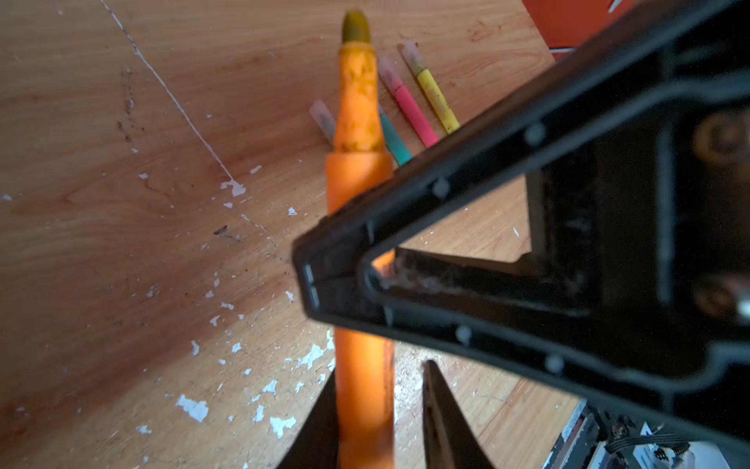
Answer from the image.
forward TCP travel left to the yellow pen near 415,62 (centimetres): 29.1
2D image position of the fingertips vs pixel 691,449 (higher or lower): higher
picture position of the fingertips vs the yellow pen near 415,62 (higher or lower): lower
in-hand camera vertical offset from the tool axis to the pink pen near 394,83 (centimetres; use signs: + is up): 8.8
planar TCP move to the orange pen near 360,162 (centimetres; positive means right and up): -0.4, 7.4
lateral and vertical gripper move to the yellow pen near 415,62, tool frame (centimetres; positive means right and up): 4.4, 10.9
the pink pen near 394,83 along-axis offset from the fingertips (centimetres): 25.6
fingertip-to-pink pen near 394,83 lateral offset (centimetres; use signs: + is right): 1.8
